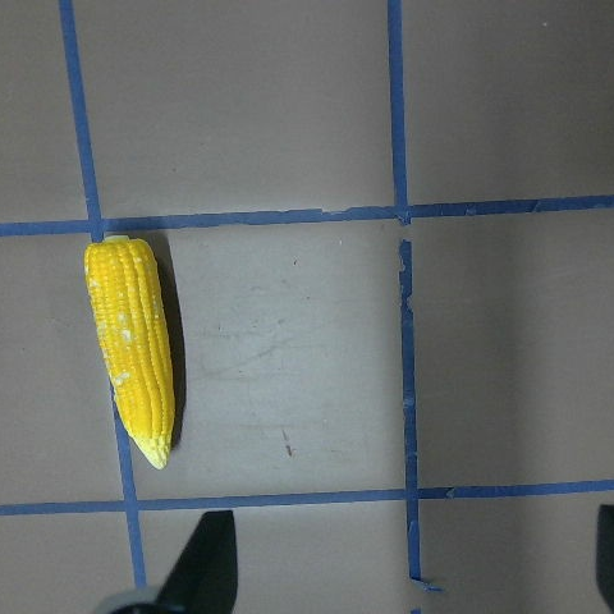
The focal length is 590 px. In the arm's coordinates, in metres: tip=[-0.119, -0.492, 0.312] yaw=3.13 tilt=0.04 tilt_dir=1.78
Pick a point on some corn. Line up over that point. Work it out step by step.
Corn: at (119, 265)
Where the gripper would land: (380, 320)
Error right in the image ≈ -0.187 m
Error up in the image ≈ 0.053 m
Image right, in the arm's axes = (cos(yaw), sin(yaw)) = (cos(3.13), sin(3.13)) = (-1.000, 0.012)
Image up, in the arm's axes = (-sin(yaw), cos(yaw)) = (-0.012, -1.000)
Move = error right × image right + error up × image up = -0.187 × (-1.000, 0.012) + 0.053 × (-0.012, -1.000) = (0.186, -0.055) m
Target = tip + move = (-0.119, -0.492) + (0.186, -0.055) = (0.067, -0.547) m
Length of the move = √(0.186² + (-0.055)²) = 0.194 m
Lined up before moving (within 0.02 m)? 0.194 ≥ 0.02, so no
